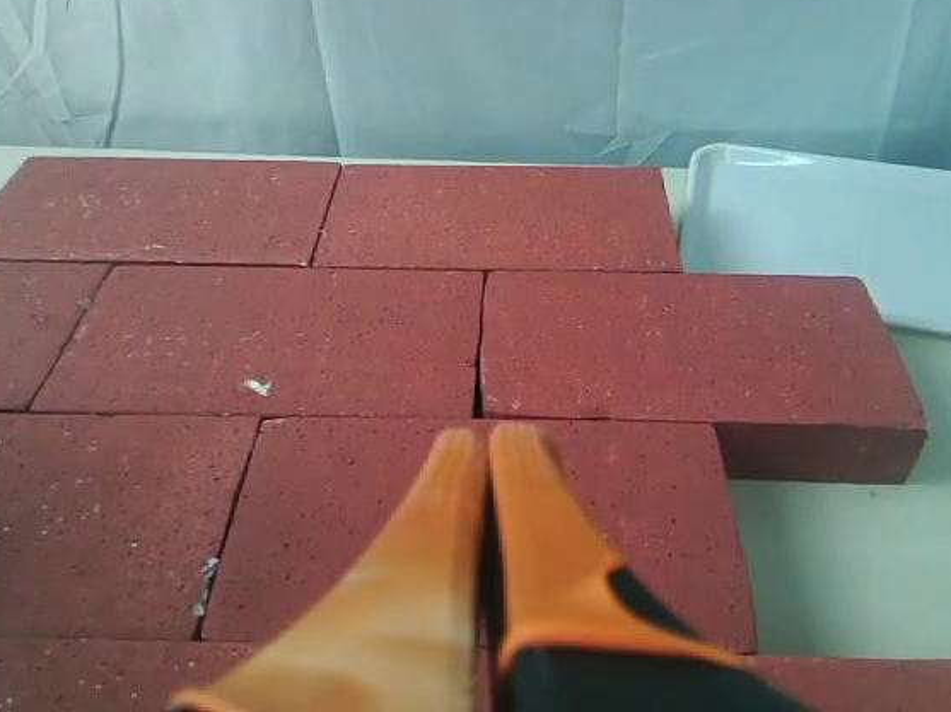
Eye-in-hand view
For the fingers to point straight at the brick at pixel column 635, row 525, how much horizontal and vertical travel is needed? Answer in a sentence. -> I'd say 6.9 centimeters to the right and 18.0 centimeters down.
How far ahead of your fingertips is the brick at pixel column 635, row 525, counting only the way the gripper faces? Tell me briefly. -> About 22.7 centimeters.
